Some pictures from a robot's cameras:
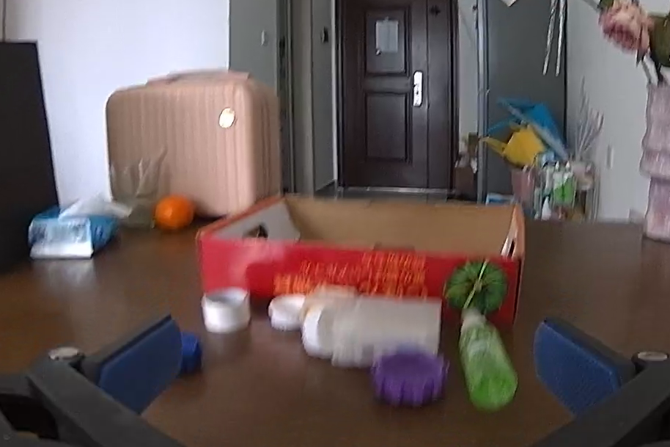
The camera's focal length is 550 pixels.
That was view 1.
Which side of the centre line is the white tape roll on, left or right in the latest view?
left
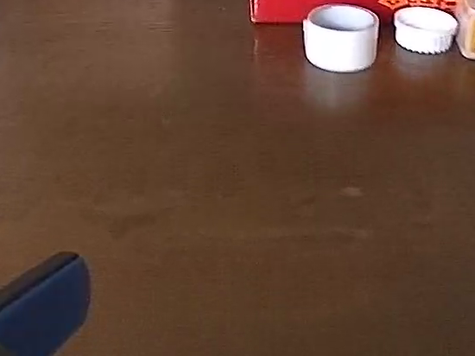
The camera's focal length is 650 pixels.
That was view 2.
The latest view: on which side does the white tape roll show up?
right
